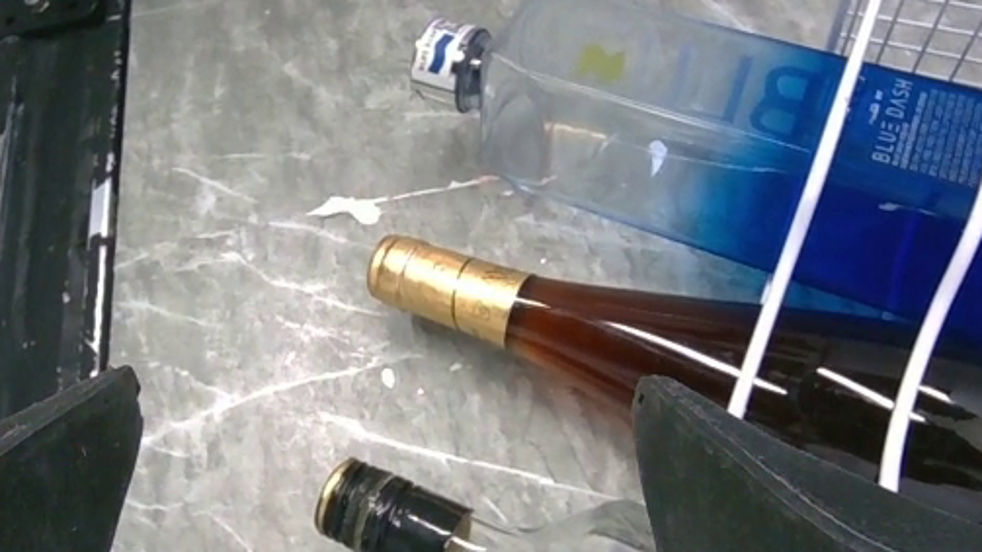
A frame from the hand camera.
The gold cap at (451, 289) narrower than 1.1cm?
[A] Yes
[B] No
-> B
in this photo, which way does the gold cap at (451, 289) have to slide to end up at the racked blue bottle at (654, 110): right or left?
[A] left
[B] right
-> B
Down or up in the picture: which way must the racked blue bottle go to end up at the gold cap at (451, 289)?
[A] down
[B] up
-> A
